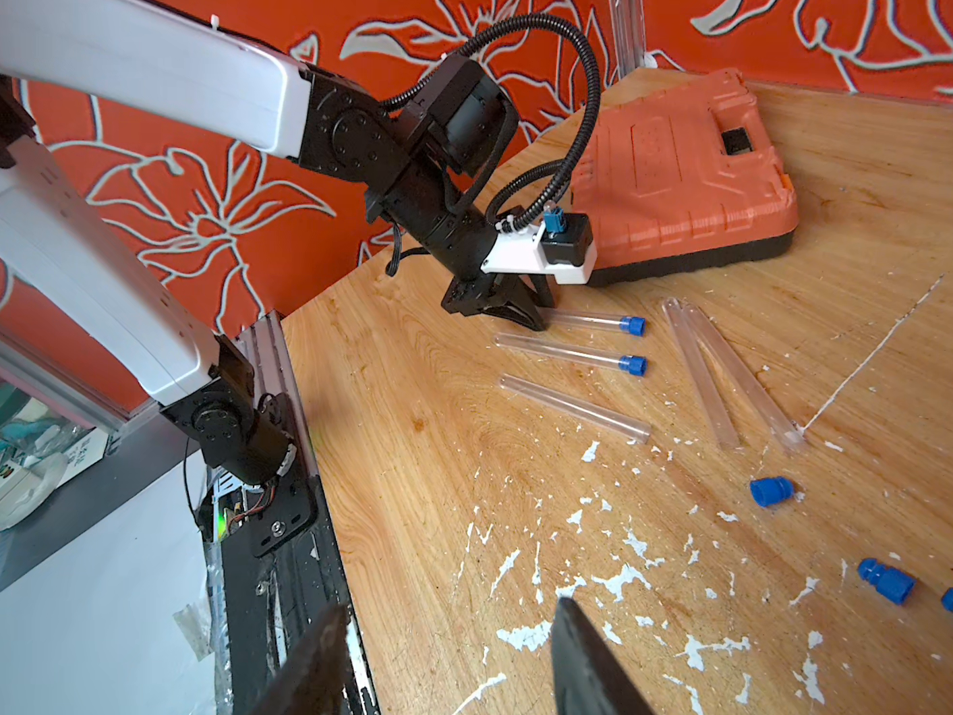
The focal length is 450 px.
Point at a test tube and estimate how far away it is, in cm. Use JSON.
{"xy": [610, 419], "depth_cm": 37.6}
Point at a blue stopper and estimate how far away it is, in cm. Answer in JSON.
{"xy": [893, 583], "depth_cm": 24.4}
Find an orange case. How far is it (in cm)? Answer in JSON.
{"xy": [686, 206], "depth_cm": 42.5}
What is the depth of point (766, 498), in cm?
29.4
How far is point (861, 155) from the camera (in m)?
0.45
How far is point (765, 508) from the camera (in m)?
0.30
